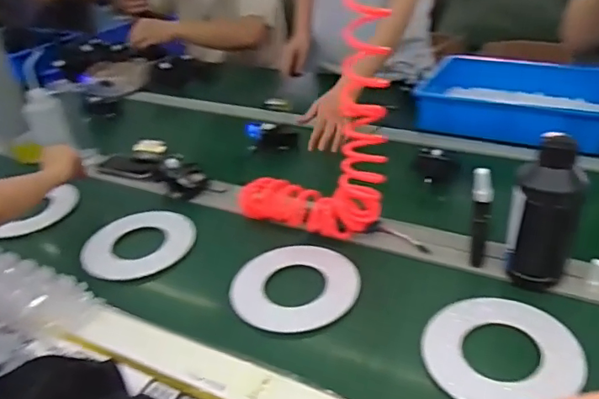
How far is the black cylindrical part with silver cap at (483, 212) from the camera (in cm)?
80.2
